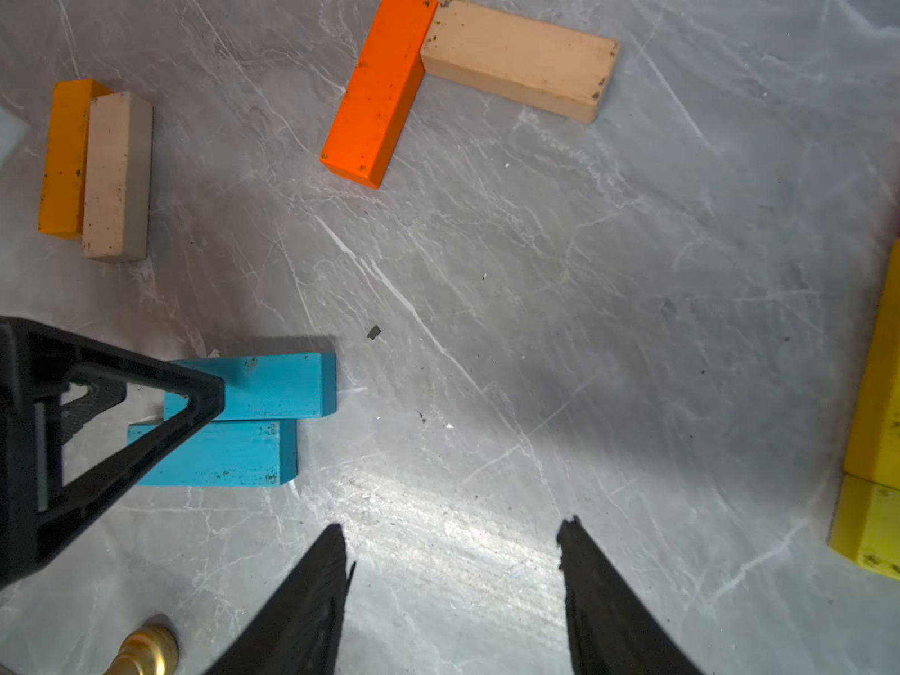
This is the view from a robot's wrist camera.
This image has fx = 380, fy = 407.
- fingertips to the amber block @ (66, 157) under 0.7 metres?
= Yes
- What's the spacing between the jaw tips and the tan block @ (116, 174), in m?
= 0.261
